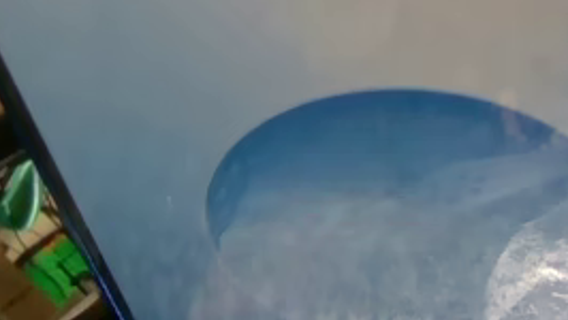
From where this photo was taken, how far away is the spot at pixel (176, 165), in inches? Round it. Approximately 3 in.
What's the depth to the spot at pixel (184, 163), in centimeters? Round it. About 7 cm from the camera.
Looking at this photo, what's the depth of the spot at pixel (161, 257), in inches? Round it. 3 in or so.
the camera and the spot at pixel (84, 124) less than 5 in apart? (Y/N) Y.
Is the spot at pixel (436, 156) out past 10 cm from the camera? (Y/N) N.
